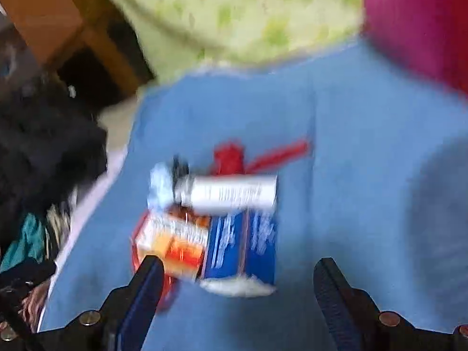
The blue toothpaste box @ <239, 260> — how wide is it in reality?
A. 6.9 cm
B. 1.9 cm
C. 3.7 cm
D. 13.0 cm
A
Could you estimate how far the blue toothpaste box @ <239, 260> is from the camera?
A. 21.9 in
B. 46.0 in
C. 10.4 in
C
